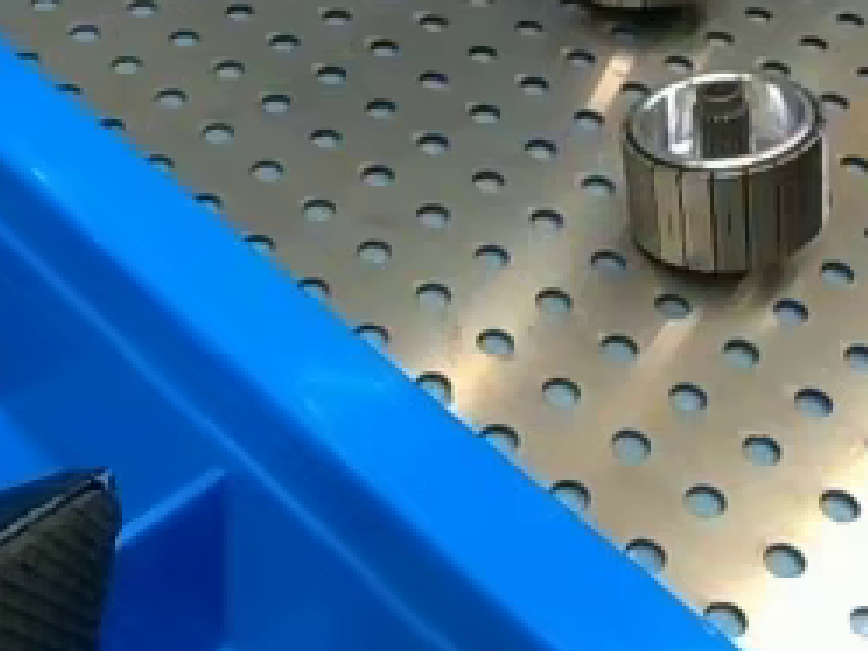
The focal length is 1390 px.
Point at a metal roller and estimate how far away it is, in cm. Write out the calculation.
Pixel: (729, 141)
Edges: (624, 173), (827, 173)
Size in the image = 827 − 624 = 203 px
Physical size ≈ 3.7 cm
Distance = focal length × physical size / size in the image = 1390 × 3.7 / 203 = 25.3 cm
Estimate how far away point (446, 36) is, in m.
0.293
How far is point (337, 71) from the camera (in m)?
0.284
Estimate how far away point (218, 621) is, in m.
0.168
